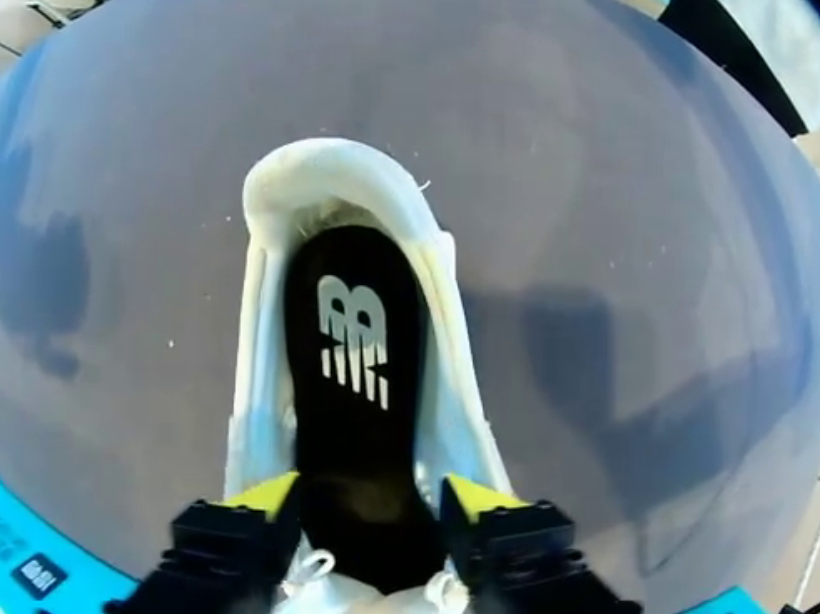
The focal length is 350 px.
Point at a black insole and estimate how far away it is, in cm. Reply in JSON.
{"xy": [353, 299], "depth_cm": 14.5}
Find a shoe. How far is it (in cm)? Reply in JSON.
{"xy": [356, 396], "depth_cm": 15.4}
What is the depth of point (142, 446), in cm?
20.9
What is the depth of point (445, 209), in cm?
18.5
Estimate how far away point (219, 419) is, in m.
0.203
